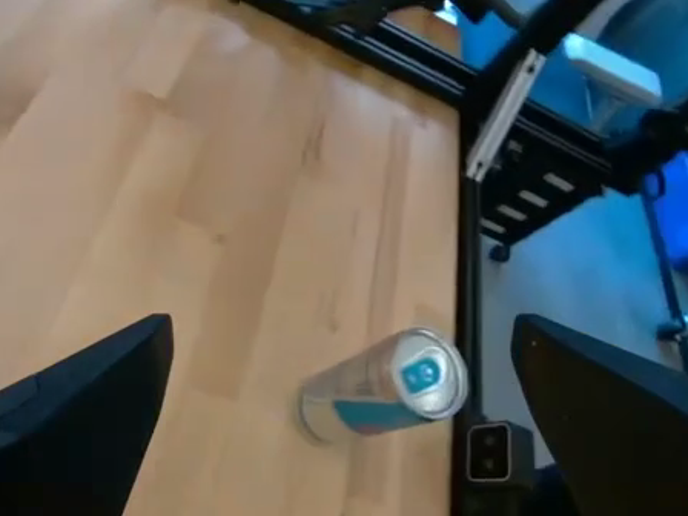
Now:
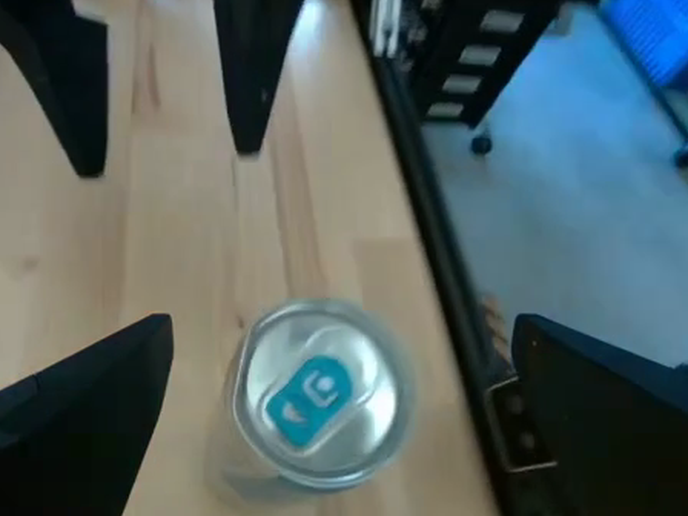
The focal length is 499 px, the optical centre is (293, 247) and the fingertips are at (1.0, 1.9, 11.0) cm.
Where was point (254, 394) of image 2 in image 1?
[398, 364]
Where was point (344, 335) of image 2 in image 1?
[439, 353]
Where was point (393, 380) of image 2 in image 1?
[456, 383]
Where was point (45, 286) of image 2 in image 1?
[226, 257]
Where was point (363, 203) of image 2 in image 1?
[428, 277]
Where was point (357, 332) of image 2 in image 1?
[445, 354]
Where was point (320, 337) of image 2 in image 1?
[429, 350]
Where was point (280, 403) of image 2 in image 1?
[408, 372]
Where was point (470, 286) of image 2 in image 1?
[478, 362]
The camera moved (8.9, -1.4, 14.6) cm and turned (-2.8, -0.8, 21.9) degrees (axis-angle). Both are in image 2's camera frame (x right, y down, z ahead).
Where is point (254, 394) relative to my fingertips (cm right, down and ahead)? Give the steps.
Match in image 1: (398, 364)
Lens distortion: small
Corrected for the turn = (398, 364) rotated by (2.8, 0.8, -21.9) degrees = (436, 291)
Disparity in x = 436 - 254 = 182 px
Pixels from centre = 436 - 293 = 143 px
Depth = (focal length * move right - pixels from centre * move ahead) / disparity = (499 * 8.9 - 143 * 14.6) / 182 = (4441.1 - 2087.8) / 182 = 2353.3 / 182 = 12.9 cm
Right of the camera = (x - centre x) * depth / focal length = (254 - 293) * 12.9 / 499 = -1.0 cm
Down from the camera = (y - centre y) * depth / focal length = (394 - 247) * 12.9 / 499 = 3.8 cm
Offset = (right, down, depth) - fingertips = (-1.0, 3.8, 12.9) - (1.0, 1.9, 11.0) = (-2.0, 1.9, 1.9) cm
Would the fingertips close on that exact spot? no
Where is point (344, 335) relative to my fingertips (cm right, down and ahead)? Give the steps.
Match in image 1: (439, 353)
Lens distortion: small
Corrected for the turn = (439, 353) rotated by (2.8, 0.8, -21.9) degrees = (470, 266)
Disparity in x = 470 - 344 = 126 px
Pixels from centre = 470 - 293 = 177 px
Depth = (focal length * move right - pixels from centre * move ahead) / disparity = (499 * 8.9 - 177 * 14.6) / 126 = (4441.1 - 2584.2) / 126 = 1856.9 / 126 = 14.7 cm
Right of the camera = (x - centre x) * depth / focal length = (344 - 293) * 14.7 / 499 = 1.5 cm
Down from the camera = (y - centre y) * depth / focal length = (335 - 247) * 14.7 / 499 = 2.6 cm
Offset = (right, down, depth) - fingertips = (1.5, 2.6, 14.7) - (1.0, 1.9, 11.0) = (0.5, 0.7, 3.7) cm
Would the fingertips close on that exact spot? no
